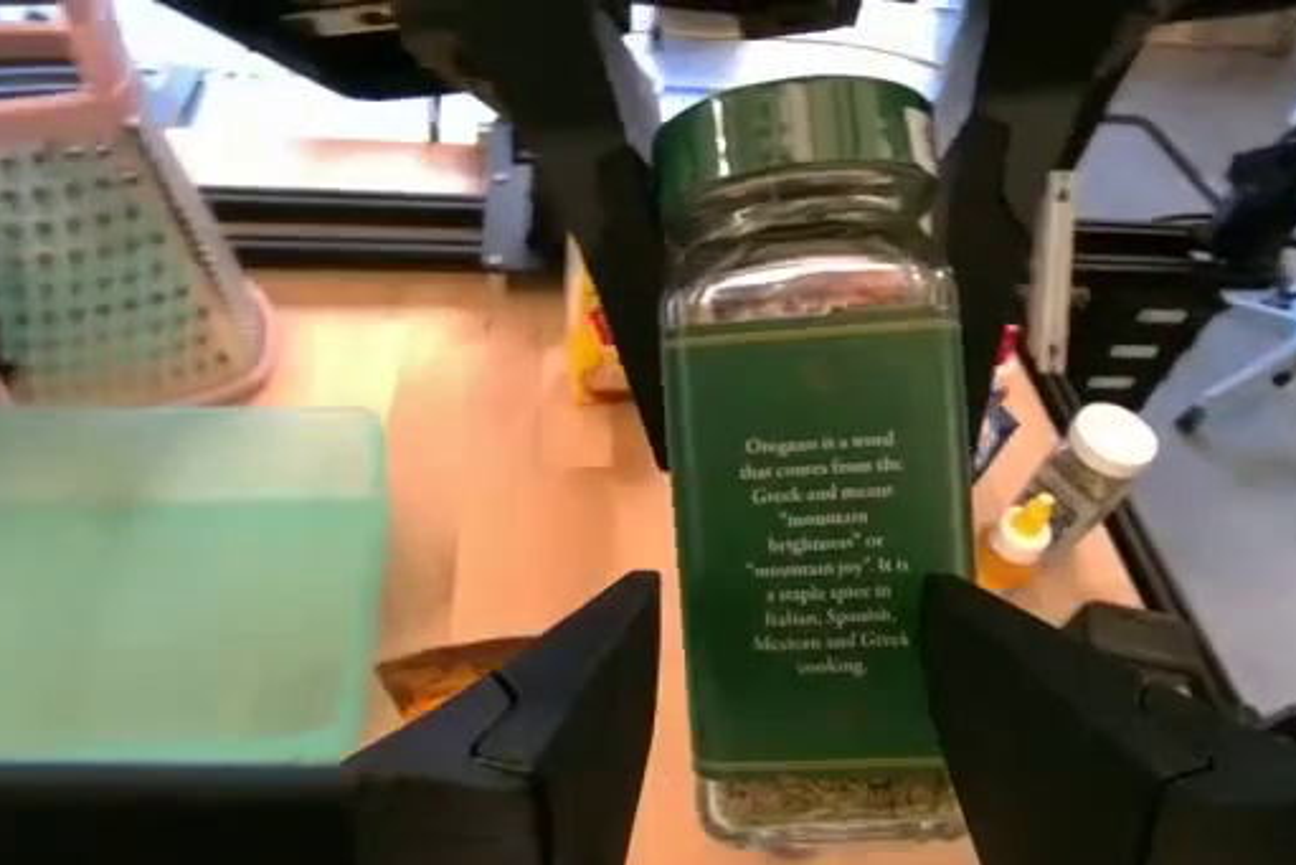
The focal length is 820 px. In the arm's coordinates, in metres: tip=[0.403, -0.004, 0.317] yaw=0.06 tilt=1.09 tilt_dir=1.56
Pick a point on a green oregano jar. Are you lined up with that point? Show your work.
Green oregano jar: pixel (815, 369)
Going straight down, the gripper lands at: (780, 628)
Gap right in the picture ≈ 0.002 m
Gap up in the picture ≈ 0.027 m
Picture right, in the arm's axes = (cos(yaw), sin(yaw)) = (cos(0.06), sin(0.06)) = (0.998, 0.060)
Picture up, in the arm's axes = (-sin(yaw), cos(yaw)) = (-0.060, 0.998)
Move = gap right × picture right + gap up × picture up = 0.002 × (0.998, 0.060) + 0.027 × (-0.060, 0.998) = (0.000, 0.027) m
New position = tip + move = (0.403, -0.004) + (0.000, 0.027) = (0.403, 0.023) m
Distance to move = √(0.000² + 0.027²) = 0.027 m
Lined up (within 0.02 m)? 0.027 ≥ 0.02, so no
